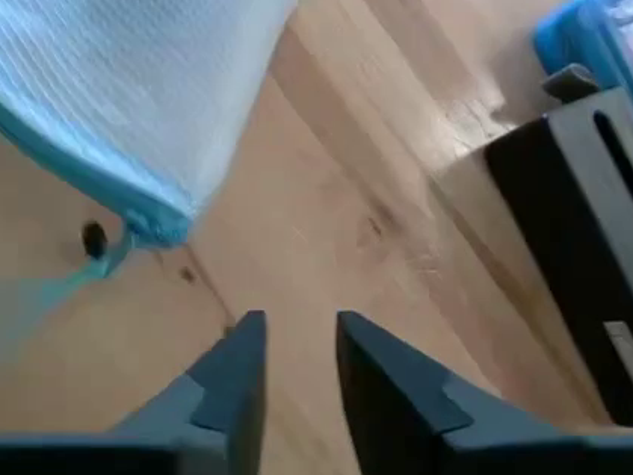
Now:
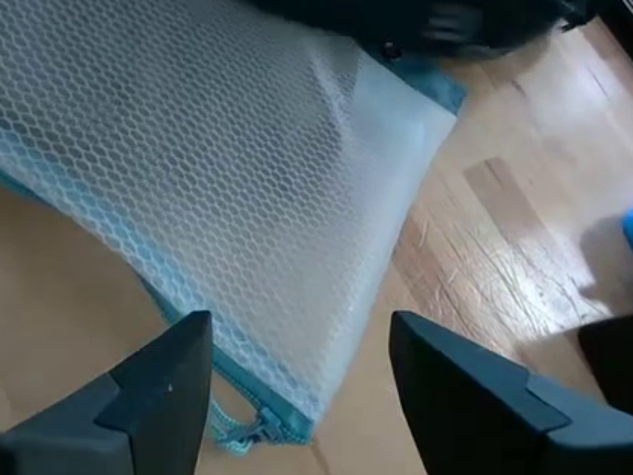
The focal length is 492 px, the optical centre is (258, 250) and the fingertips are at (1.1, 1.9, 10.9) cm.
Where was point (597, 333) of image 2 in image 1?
[501, 147]
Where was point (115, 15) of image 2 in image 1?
out of view
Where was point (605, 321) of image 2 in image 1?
[508, 134]
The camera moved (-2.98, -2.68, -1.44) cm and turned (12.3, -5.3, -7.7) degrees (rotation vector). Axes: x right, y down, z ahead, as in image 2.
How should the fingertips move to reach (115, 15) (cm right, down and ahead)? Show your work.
Same point in image 1: out of view, so can't triangulate
Depth ≈ 19.5 cm
Right of the camera = (x - centre x) × depth / focal length = (115 - 258) × 19.5 / 492 = -5.7 cm
Down from the camera = (y - centre y) × depth / focal length = (15 - 250) × 19.5 / 492 = -9.3 cm
From the fingertips = (right, down, depth) - fingertips = (-5.7, -9.3, 19.5) - (1.1, 1.9, 10.9) = (-6.8, -11.2, 8.6) cm
Between the fingers? no
